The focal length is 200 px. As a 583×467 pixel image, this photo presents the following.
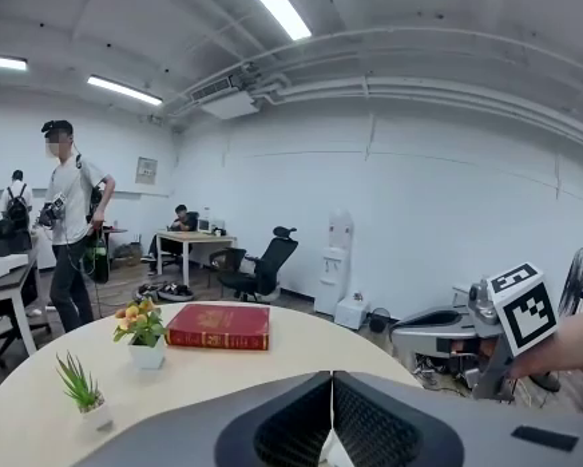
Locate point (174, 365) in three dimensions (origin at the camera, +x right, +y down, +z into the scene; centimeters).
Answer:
(-28.8, 29.2, 38.9)

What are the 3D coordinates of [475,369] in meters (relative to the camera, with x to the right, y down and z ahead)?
(0.193, 0.141, 0.127)

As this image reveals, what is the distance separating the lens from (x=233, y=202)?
3629 millimetres

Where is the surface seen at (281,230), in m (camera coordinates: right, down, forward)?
(-0.123, -0.034, 2.485)

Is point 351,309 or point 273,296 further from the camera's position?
point 273,296

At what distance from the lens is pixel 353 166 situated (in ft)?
8.438

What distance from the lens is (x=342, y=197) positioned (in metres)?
2.620

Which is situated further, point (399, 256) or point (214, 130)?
point (214, 130)

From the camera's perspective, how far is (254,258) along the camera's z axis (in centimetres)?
212.8

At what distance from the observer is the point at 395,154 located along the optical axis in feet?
7.559

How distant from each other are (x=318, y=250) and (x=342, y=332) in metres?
2.168

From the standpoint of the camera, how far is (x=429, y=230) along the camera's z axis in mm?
2038

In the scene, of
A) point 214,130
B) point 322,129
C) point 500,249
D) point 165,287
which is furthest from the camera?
point 214,130

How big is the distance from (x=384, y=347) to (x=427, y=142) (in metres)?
2.486

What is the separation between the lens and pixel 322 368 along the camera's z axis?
0.419 metres

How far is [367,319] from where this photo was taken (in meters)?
2.263

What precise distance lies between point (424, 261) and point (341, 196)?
1351 millimetres

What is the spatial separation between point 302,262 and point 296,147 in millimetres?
1727

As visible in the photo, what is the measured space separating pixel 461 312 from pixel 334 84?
108.31 inches

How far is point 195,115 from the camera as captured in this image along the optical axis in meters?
4.230

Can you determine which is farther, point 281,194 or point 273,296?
point 281,194

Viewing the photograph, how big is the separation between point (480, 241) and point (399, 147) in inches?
59.97

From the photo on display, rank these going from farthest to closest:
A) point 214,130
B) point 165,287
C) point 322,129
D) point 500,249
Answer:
1. point 214,130
2. point 322,129
3. point 165,287
4. point 500,249
